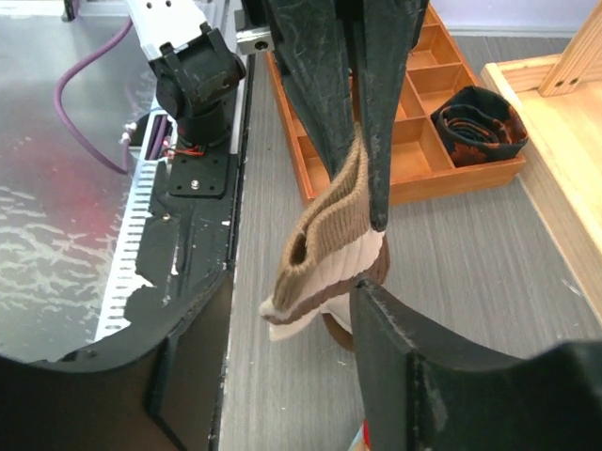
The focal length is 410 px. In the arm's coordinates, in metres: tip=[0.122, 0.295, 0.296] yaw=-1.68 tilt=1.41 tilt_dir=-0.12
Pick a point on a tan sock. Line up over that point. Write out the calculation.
Tan sock: pixel (337, 249)
Going straight down, the gripper lands at: (286, 279)
Offset right in the image ~ 0.016 m
Offset up in the image ~ 0.001 m
Image right, in the arm's axes = (cos(yaw), sin(yaw)) = (cos(-1.68), sin(-1.68)) = (-0.109, -0.994)
Image up, in the arm's axes = (-sin(yaw), cos(yaw)) = (0.994, -0.109)
Move = offset right * image right + offset up * image up = 0.016 * (-0.109, -0.994) + 0.001 * (0.994, -0.109) = (-0.001, -0.016) m
New position = tip + move = (0.122, 0.295) + (-0.001, -0.016) = (0.121, 0.279) m
Length of the move = sqrt((-0.001)**2 + (-0.016)**2) = 0.016 m
Lined up to begin with (within 0.02 m)? 0.016 < 0.02, so yes
